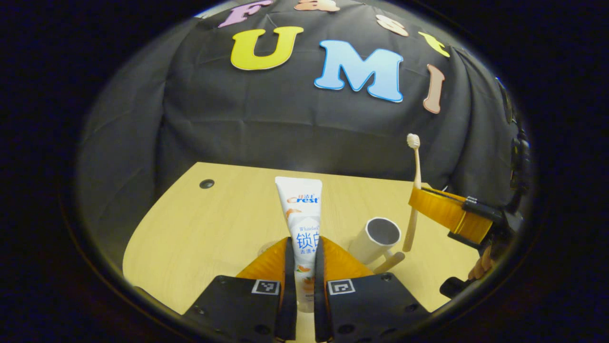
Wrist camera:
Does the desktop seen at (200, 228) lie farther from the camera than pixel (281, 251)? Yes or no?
yes

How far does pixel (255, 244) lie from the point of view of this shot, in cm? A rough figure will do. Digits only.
35

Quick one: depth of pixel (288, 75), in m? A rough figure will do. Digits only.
0.55

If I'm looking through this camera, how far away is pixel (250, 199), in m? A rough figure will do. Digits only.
0.50

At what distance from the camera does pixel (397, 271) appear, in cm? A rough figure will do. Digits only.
34

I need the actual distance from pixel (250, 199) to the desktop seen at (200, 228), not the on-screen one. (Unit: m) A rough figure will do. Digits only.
0.21

